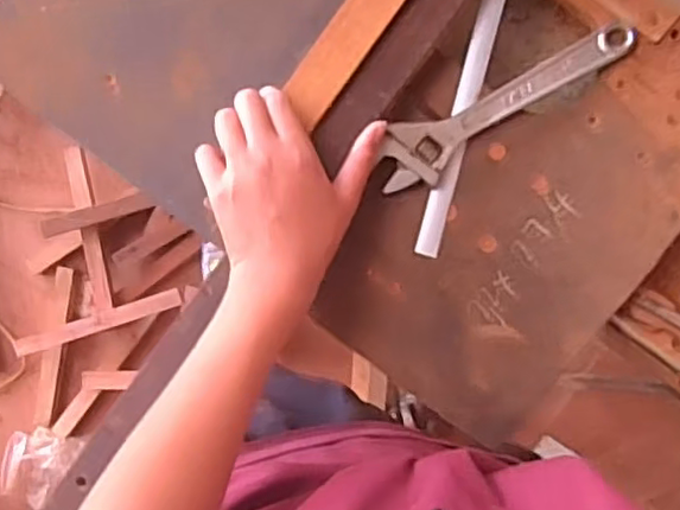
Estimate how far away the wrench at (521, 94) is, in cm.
51.3
